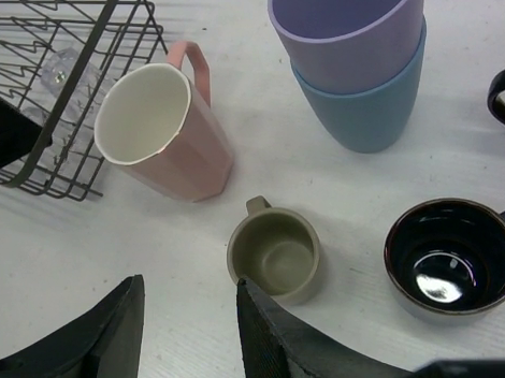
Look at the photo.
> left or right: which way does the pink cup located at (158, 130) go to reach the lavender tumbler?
right
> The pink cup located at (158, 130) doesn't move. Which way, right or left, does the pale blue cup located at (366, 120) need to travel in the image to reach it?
left
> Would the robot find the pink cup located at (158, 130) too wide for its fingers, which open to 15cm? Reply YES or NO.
NO
